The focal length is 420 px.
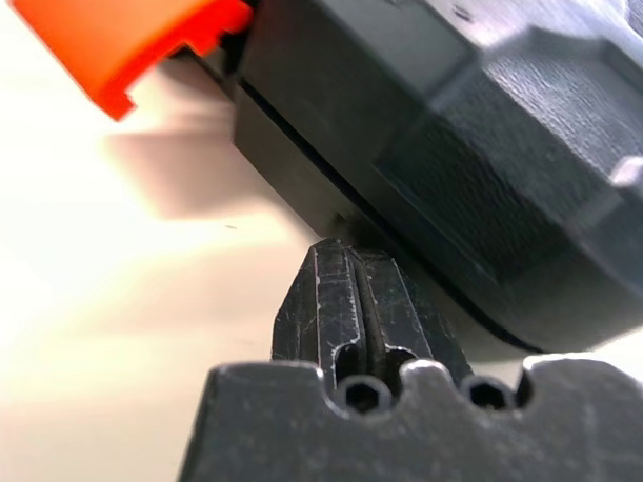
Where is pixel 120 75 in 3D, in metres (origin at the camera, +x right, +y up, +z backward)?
(-0.038, 0.032, -0.079)

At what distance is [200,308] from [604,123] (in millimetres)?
93

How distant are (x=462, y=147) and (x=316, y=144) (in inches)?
1.24

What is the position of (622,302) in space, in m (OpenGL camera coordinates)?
(0.051, -0.010, -0.071)

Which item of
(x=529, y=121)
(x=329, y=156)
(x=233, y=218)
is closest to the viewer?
(x=529, y=121)

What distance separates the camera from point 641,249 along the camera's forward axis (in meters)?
0.068

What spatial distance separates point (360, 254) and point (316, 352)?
1.12 inches

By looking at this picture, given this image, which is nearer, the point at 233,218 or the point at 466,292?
the point at 466,292

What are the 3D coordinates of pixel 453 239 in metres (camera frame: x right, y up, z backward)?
(0.024, 0.000, -0.075)

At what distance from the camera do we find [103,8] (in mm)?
77

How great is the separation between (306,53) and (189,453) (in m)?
0.068

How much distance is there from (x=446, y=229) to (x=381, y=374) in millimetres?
29

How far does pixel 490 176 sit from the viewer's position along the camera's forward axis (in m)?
0.066

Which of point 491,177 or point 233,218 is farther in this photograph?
point 233,218

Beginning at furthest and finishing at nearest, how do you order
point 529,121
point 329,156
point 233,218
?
point 233,218, point 329,156, point 529,121

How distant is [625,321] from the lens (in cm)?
7.4

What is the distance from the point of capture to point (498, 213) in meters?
0.069

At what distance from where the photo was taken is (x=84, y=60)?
7.9cm

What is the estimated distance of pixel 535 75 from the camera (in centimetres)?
6.9

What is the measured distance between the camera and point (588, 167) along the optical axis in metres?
0.066

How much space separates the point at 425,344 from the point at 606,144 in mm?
45

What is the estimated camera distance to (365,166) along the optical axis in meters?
0.080

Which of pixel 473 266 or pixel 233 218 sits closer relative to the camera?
pixel 473 266
